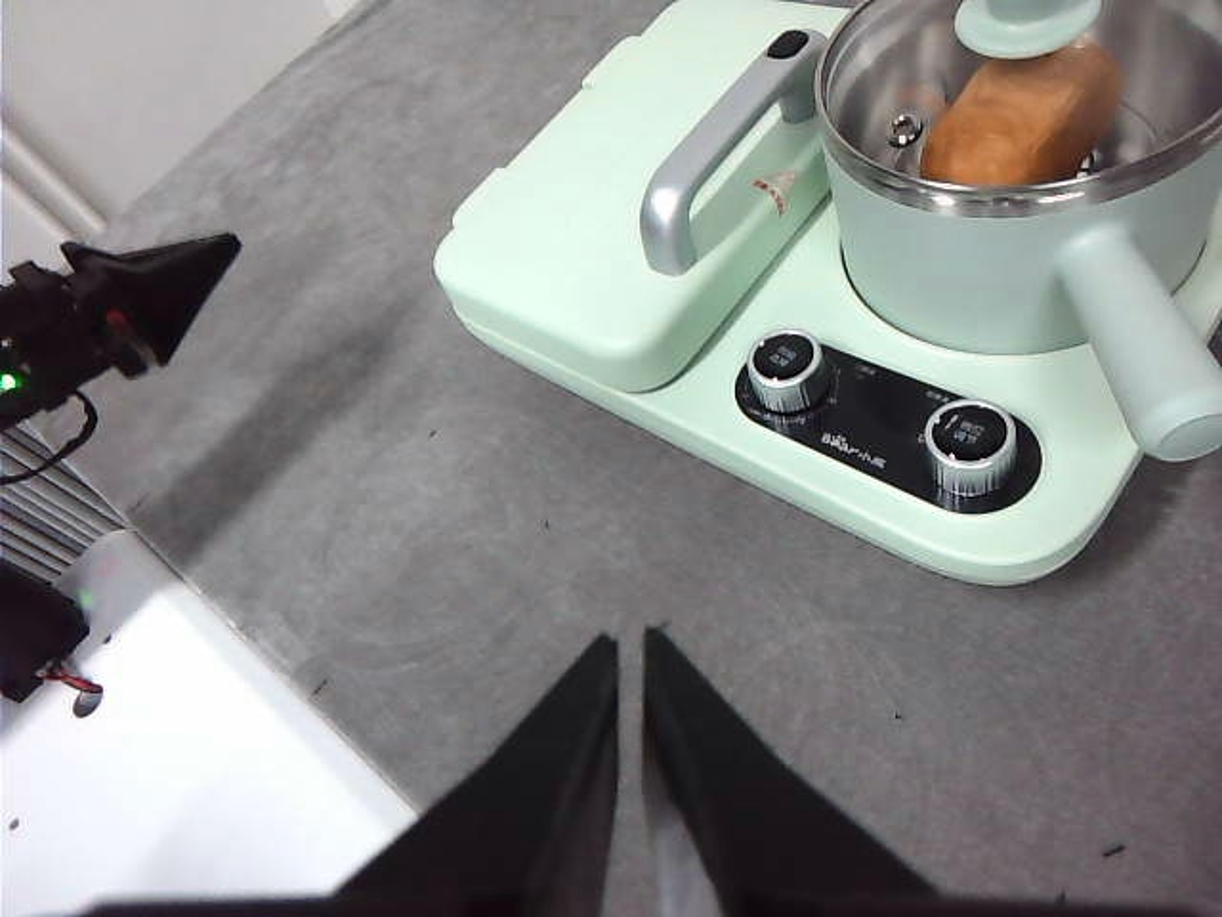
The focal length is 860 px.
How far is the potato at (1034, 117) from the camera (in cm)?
32.7
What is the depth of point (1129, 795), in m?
0.317
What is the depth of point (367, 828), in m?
0.401
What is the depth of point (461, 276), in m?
0.466
